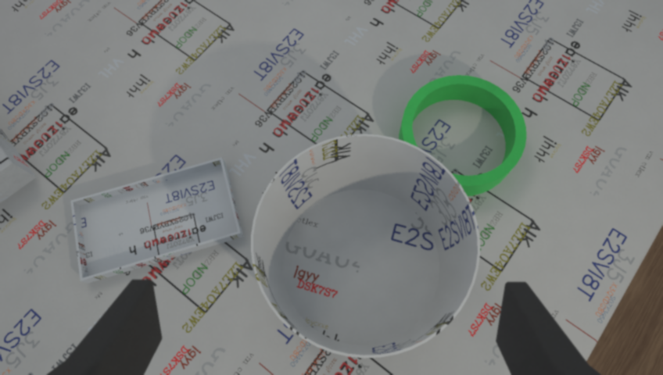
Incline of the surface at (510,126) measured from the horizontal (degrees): 90
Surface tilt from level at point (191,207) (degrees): 0
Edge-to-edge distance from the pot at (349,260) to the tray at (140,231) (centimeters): 3.0
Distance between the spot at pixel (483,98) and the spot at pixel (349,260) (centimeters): 16.6
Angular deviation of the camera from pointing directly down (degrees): 20
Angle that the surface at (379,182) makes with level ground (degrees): 80
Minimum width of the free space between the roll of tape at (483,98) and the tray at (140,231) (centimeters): 13.4
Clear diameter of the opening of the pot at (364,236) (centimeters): 12.7
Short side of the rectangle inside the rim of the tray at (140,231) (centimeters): 6.0
